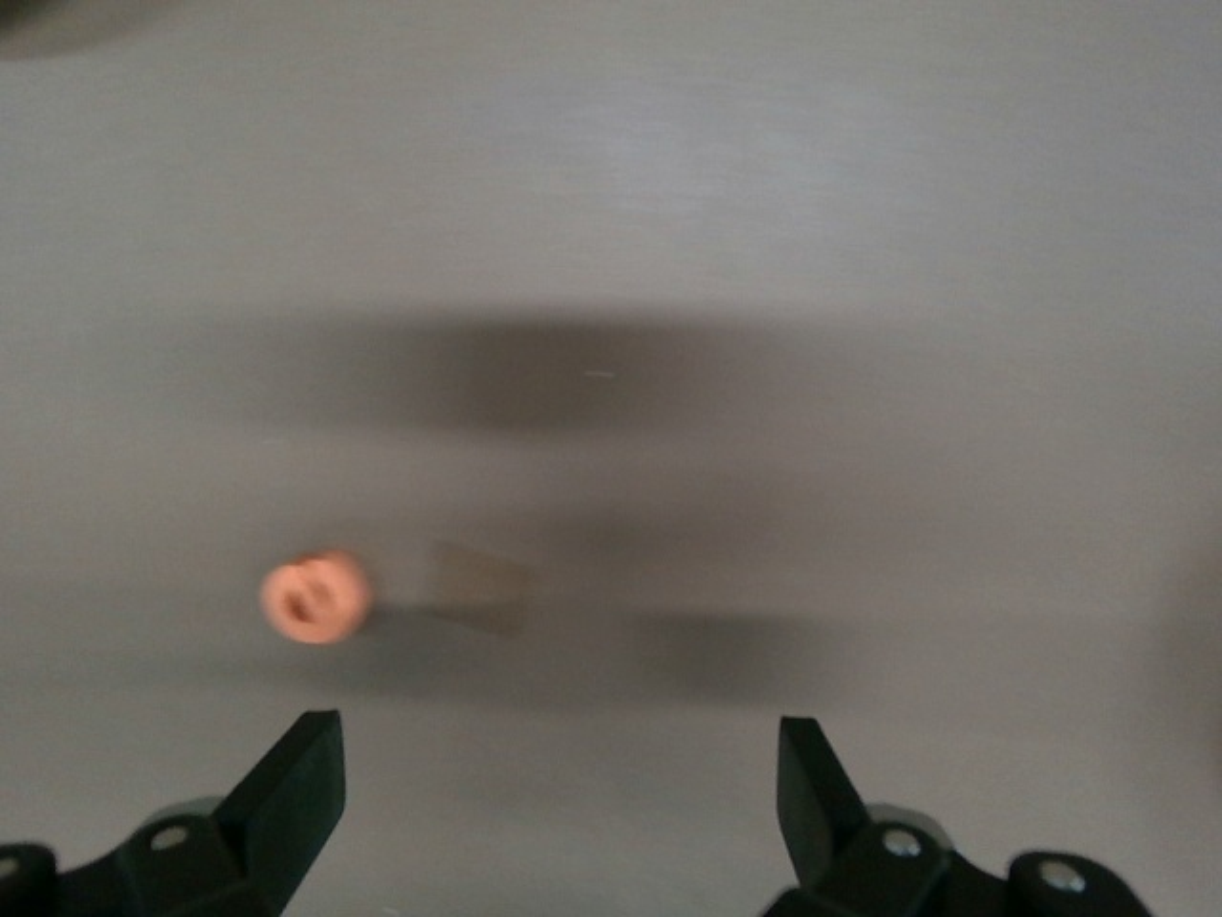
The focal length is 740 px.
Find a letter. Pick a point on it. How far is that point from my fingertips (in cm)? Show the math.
Where the fingertips would meet: pixel (567, 730), depth ≈ 16.4 cm
Letter: pixel (314, 597), depth ≈ 20.7 cm
Forward = object depth - fingertip depth = 20.7 - 16.4 = 4.3 cm
Right of the fingertips ≈ -7.4 cm
Down from the fingertips ≈ -2.2 cm
Straight-line distance = √(forward² + right² + down²) = √(4.3² + (-7.4)² + (-2.2)²) = 8.8 cm
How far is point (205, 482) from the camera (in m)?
0.207
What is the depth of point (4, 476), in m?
0.210
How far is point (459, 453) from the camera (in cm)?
20.2
